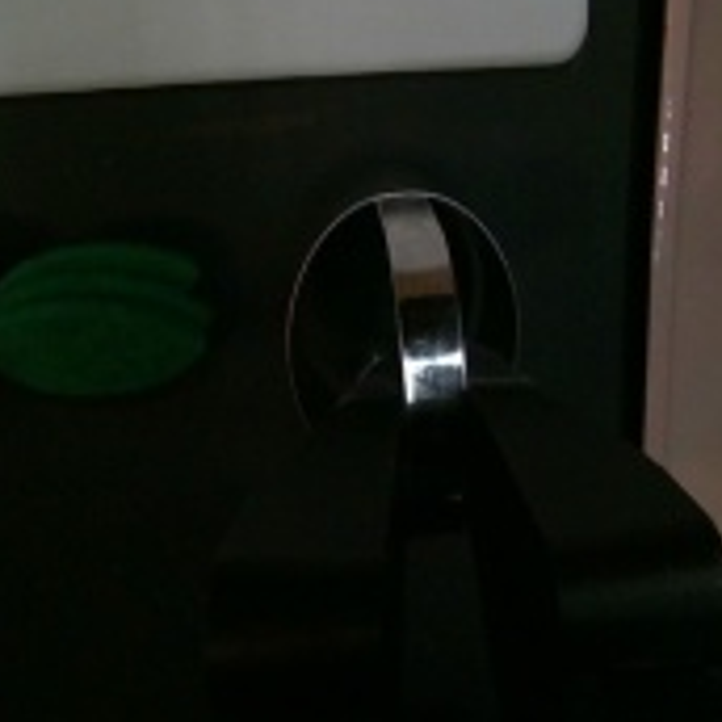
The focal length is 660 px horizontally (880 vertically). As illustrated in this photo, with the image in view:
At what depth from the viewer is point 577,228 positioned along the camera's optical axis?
0.19 metres

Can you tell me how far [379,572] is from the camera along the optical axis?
75 millimetres

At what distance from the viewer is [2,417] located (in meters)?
0.19

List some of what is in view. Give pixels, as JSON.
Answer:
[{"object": "metal ring cutter", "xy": [409, 312]}]

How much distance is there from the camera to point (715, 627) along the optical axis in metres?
0.07

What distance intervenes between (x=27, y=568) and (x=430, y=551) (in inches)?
4.84

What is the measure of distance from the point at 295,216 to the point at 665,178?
0.352 ft

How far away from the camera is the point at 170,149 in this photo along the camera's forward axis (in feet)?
0.59

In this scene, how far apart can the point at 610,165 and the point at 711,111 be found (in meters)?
0.03

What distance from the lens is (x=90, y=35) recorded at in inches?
6.52

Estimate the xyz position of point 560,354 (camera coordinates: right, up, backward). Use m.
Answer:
(0.061, 0.001, -0.200)

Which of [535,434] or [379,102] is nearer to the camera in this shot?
[535,434]

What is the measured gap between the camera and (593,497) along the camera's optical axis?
3.23 inches

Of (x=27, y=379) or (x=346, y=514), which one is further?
(x=27, y=379)

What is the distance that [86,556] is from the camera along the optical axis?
20.8 cm

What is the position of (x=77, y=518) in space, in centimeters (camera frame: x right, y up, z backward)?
(-8.4, -3.5, -20.4)
